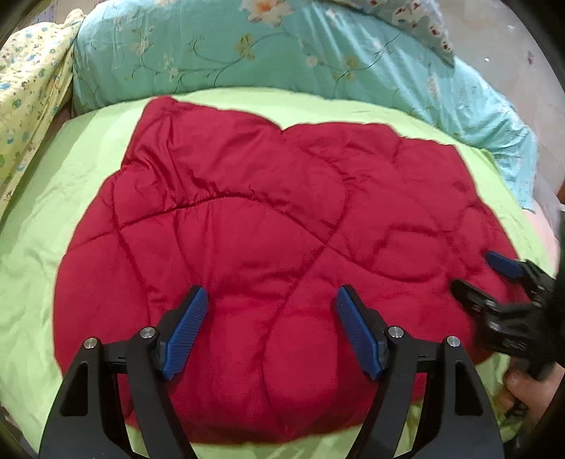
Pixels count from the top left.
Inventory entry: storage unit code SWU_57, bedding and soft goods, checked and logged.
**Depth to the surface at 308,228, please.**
13.0 centimetres.

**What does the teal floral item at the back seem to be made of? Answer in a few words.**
Soft printed fabric

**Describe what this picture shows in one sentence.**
A puffy red quilted item lies on a pale green surface in front of teal floral bedding, with black and blue gripper parts around it and part of a hand at the right.

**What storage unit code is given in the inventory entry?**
The storage unit code is SWU_57.

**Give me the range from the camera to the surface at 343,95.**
46.7 centimetres.

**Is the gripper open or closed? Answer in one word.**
Open

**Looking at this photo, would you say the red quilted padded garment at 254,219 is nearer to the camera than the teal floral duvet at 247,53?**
Yes.

